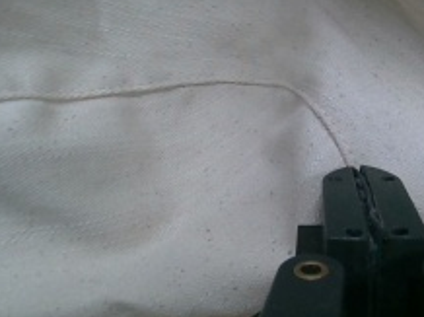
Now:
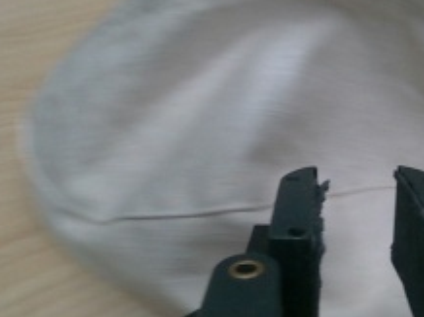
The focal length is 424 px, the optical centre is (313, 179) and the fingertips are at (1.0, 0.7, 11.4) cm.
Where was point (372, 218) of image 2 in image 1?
[184, 126]
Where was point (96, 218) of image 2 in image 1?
out of view
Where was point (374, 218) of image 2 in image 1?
[187, 126]
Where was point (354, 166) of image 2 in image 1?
[158, 53]
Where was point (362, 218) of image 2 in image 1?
[169, 126]
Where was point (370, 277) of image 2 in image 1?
[172, 205]
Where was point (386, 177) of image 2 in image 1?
[206, 70]
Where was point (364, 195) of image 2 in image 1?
[174, 94]
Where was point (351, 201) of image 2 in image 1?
[153, 102]
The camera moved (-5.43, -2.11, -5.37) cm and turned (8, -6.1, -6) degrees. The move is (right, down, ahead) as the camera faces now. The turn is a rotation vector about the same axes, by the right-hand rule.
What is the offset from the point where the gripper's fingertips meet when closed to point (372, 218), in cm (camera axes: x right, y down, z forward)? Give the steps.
Same point in image 1: (184, 126)
Lens distortion: small
Corrected for the turn = (184, 126) rotated by (-8, 6.1, 6) degrees = (236, 176)
Parallax in x = 236 - 372 = -136 px
Pixels from centre = 236 - 313 = -77 px
Depth = (focal length * move right - pixels from centre * move ahead) / parallax = (424 * (-5.43) - (-77) * (-5.37)) / (-136) = (-2302.32 - 413.49) / (-136) = -2715.81 / (-136) = 20.0 cm
Right of the camera = (x - centre x) * depth / focal length = (372 - 313) * 20.0 / 424 = 2.8 cm
Down from the camera = (y - centre y) * depth / focal length = (218 - 179) * 20.0 / 424 = 1.8 cm
Offset = (right, down, depth) - fingertips = (2.8, 1.8, 20.0) - (1.0, 0.7, 11.4) = (1.8, 1.1, 8.6) cm
If I closed now, would that point be between the fingertips? no
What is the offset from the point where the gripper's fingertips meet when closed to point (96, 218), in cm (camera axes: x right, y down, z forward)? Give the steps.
Same point in image 1: out of view, so can't triangulate
Depth ≈ 17.4 cm
Right of the camera = (x - centre x) * depth / focal length = (96 - 313) * 17.4 / 424 = -8.9 cm
Down from the camera = (y - centre y) * depth / focal length = (218 - 179) * 17.4 / 424 = 1.6 cm
Offset = (right, down, depth) - fingertips = (-8.9, 1.6, 17.4) - (1.0, 0.7, 11.4) = (-9.9, 0.9, 6.0) cm
If I closed now, would that point be between the fingertips? no
